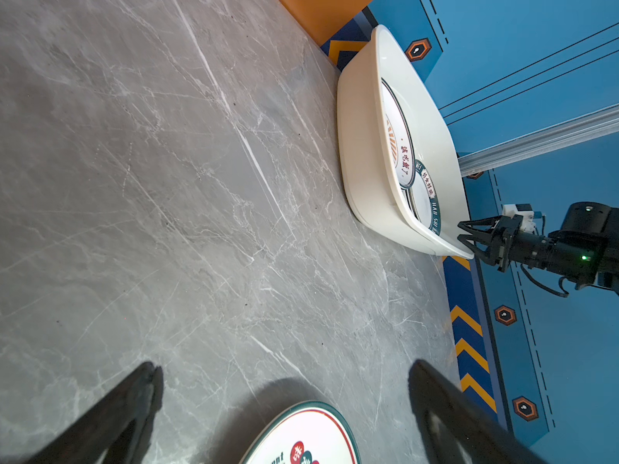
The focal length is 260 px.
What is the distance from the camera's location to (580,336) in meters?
0.650

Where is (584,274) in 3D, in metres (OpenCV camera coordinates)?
(0.459, 0.066, 0.487)

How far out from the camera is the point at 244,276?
0.242 m

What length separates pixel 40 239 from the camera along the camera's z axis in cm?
13.6

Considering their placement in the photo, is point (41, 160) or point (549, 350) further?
point (549, 350)

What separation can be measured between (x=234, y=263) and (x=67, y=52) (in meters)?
0.187

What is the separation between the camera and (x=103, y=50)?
178mm

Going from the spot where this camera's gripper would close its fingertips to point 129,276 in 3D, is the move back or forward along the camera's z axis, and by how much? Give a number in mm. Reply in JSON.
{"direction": "forward", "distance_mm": 73}

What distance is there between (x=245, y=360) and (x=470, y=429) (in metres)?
0.191

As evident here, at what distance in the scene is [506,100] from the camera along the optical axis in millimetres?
637

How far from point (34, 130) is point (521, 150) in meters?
0.978

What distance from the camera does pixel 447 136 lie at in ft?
2.301

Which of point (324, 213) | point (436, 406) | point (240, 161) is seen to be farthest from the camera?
point (324, 213)

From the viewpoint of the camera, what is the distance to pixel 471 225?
24.16 inches

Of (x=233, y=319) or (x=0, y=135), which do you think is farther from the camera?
(x=233, y=319)

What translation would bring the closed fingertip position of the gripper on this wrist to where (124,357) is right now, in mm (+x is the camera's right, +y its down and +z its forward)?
(-110, 27, 64)

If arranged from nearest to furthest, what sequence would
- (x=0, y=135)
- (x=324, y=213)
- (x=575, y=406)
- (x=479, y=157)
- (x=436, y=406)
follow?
(x=436, y=406), (x=0, y=135), (x=324, y=213), (x=575, y=406), (x=479, y=157)

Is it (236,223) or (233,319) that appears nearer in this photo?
(233,319)

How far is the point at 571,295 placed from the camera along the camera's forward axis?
67.3 cm

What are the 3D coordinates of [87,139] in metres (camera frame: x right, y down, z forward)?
(-0.151, -0.058, 0.161)

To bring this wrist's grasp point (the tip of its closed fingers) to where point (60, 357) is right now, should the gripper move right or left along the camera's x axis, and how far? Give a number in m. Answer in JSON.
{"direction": "left", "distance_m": 0.131}

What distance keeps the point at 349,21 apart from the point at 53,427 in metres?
0.580

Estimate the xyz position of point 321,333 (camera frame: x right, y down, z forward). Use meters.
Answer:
(0.012, 0.113, 0.314)

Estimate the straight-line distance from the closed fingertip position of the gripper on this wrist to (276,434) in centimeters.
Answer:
16.9

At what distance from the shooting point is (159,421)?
0.168 metres

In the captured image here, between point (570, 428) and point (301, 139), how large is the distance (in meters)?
0.819

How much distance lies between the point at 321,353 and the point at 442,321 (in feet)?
1.574
